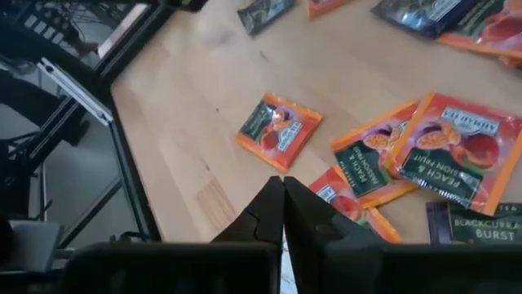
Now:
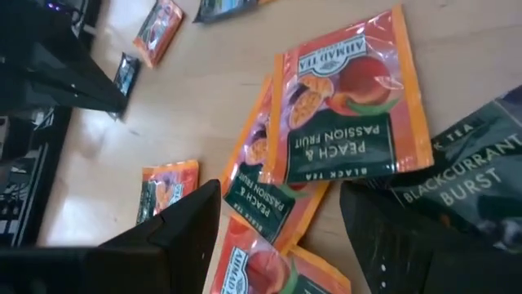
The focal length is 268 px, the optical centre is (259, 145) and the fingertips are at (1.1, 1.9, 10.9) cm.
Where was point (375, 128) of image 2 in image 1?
[470, 179]
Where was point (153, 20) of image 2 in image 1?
out of view
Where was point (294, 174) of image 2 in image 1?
[405, 173]
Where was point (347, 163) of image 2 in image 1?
[442, 187]
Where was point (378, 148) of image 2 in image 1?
[465, 190]
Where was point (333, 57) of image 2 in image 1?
[470, 123]
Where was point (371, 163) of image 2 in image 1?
[456, 195]
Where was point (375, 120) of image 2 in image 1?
[472, 175]
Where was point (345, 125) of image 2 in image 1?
[454, 166]
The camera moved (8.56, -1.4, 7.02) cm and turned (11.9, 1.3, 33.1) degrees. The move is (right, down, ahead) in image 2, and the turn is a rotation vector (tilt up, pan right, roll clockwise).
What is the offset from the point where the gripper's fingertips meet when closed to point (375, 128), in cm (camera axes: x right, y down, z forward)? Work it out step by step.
In image 1: (470, 179)
Lens distortion: small
Corrected for the turn = (470, 179) rotated by (-11.9, -1.3, -33.1) degrees = (461, 113)
Parallax in x = 461 - 375 = 86 px
Pixels from centre = 461 - 259 = 202 px
Depth = (focal length * move right - pixels from centre * move ahead) / parallax = (268 * 8.56 - 202 * 7.02) / 86 = (2294.08 - 1418.04) / 86 = 876.04 / 86 = 10.2 cm
Right of the camera = (x - centre x) * depth / focal length = (375 - 259) * 10.2 / 268 = 4.4 cm
Down from the camera = (y - centre y) * depth / focal length = (128 - 145) * 10.2 / 268 = -0.6 cm
Offset = (right, down, depth) - fingertips = (4.4, -0.6, 10.2) - (1.1, 1.9, 10.9) = (3.3, -2.5, -0.7) cm
Between the fingers? no
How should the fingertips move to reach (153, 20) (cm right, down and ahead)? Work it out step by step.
In image 1: out of view, so can't triangulate
Depth by eye: about 28.5 cm
Right of the camera = (x - centre x) * depth / focal length = (153 - 259) * 28.5 / 268 = -11.3 cm
Down from the camera = (y - centre y) * depth / focal length = (20 - 145) * 28.5 / 268 = -13.3 cm
Offset = (right, down, depth) - fingertips = (-11.3, -13.3, 28.5) - (1.1, 1.9, 10.9) = (-12.4, -15.2, 17.6) cm
Between the fingers? no
